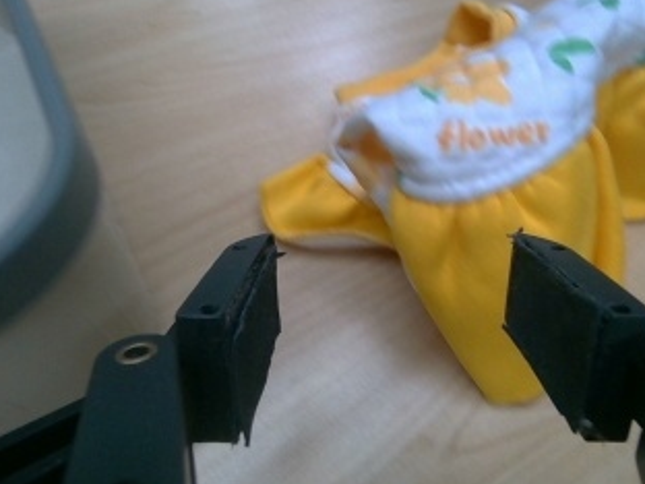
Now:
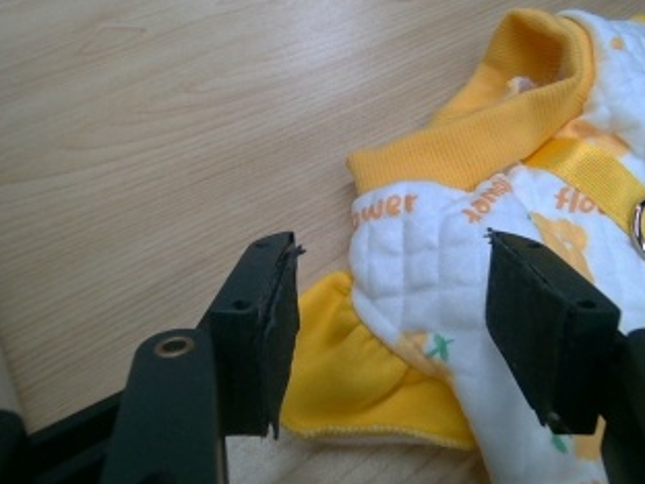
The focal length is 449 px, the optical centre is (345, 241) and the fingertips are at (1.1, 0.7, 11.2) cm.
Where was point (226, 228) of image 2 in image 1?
[256, 136]
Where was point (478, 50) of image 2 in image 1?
[442, 34]
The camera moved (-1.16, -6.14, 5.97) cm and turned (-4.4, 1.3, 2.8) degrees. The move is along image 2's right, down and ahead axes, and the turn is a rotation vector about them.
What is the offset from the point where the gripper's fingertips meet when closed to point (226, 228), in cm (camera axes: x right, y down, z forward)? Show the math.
Same point in image 1: (256, 136)
Lens distortion: small
Corrected for the turn = (256, 136) rotated by (4.4, -1.3, -2.8) degrees = (237, 103)
Shift in y = 103 - 228 = -125 px
Pixels from centre = 103 - 241 = -138 px
Depth = (focal length * move down - pixels from centre * move ahead) / shift = (449 * (-6.14) - (-138) * 5.97) / (-125) = (-2756.86 - (-823.86)) / (-125) = -1933 / (-125) = 15.5 cm
Right of the camera = (x - centre x) * depth / focal length = (226 - 345) * 15.5 / 449 = -4.1 cm
Down from the camera = (y - centre y) * depth / focal length = (228 - 241) * 15.5 / 449 = -0.4 cm
Offset = (right, down, depth) - fingertips = (-4.1, -0.4, 15.5) - (1.1, 0.7, 11.2) = (-5.2, -1.1, 4.3) cm
Between the fingers? no
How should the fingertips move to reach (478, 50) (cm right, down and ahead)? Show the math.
Same point in image 1: (442, 34)
Lens distortion: small
Corrected for the turn = (442, 34) rotated by (4.4, -1.3, -2.8) degrees = (424, -13)
Shift in y = -13 - 50 = -63 px
Pixels from centre = -13 - 241 = -254 px
Depth = (focal length * move down - pixels from centre * move ahead) / shift = (449 * (-6.14) - (-254) * 5.97) / (-63) = (-2756.86 - (-1516.38)) / (-63) = -1240.48 / (-63) = 19.7 cm
Right of the camera = (x - centre x) * depth / focal length = (478 - 345) * 19.7 / 449 = 5.8 cm
Down from the camera = (y - centre y) * depth / focal length = (50 - 241) * 19.7 / 449 = -8.4 cm
Offset = (right, down, depth) - fingertips = (5.8, -8.4, 19.7) - (1.1, 0.7, 11.2) = (4.7, -9.1, 8.5) cm
Between the fingers? no
